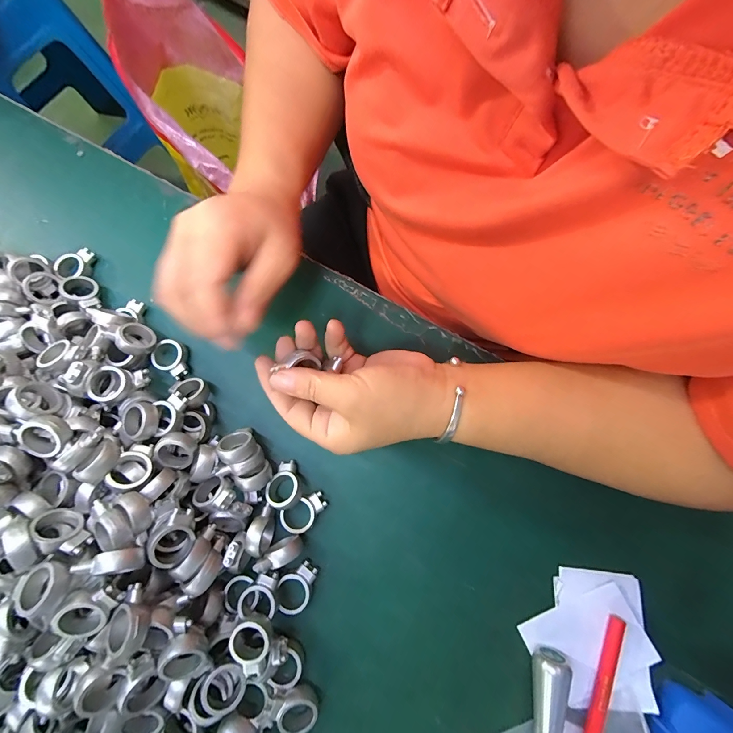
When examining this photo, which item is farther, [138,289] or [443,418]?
[138,289]

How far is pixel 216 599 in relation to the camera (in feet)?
0.740

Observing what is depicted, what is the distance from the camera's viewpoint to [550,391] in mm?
204

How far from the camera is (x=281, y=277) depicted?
8.45 inches

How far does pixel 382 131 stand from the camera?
20.6cm

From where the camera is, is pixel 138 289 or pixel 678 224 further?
pixel 138 289

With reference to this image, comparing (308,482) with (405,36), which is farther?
(308,482)

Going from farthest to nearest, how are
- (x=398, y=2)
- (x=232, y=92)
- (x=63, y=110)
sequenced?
(x=63, y=110) > (x=232, y=92) > (x=398, y=2)

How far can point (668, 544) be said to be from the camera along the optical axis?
24.3 cm

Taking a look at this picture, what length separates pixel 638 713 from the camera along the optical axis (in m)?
0.207

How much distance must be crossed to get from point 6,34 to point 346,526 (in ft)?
3.868

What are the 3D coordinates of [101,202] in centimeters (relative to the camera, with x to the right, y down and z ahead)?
(-25.0, -15.4, 31.4)

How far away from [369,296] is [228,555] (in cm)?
21.5

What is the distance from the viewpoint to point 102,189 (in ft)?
1.040

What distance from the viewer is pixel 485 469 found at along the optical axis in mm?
257

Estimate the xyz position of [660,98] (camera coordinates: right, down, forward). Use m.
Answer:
(0.093, -0.085, 0.106)

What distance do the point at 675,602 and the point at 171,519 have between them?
344 mm

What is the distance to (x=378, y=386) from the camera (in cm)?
19.0

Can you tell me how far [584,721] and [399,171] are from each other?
373 mm

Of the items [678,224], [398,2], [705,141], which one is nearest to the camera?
[705,141]

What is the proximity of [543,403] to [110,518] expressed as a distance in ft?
0.885

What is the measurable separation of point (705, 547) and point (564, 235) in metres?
0.257

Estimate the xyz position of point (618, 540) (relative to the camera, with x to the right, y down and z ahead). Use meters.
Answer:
(0.186, 0.129, 0.247)
